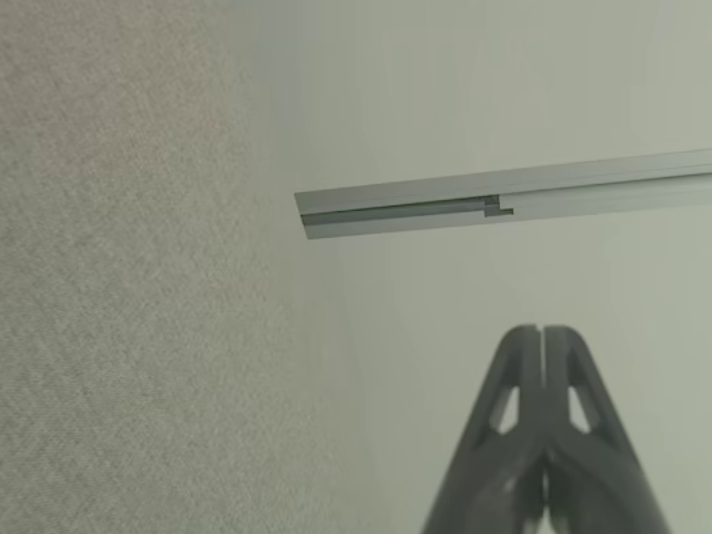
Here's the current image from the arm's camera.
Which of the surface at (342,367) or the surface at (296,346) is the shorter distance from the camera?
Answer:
surface at (296,346)
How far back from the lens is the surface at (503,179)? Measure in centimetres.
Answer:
75.2
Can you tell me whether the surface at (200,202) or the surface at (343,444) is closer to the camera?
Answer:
surface at (200,202)
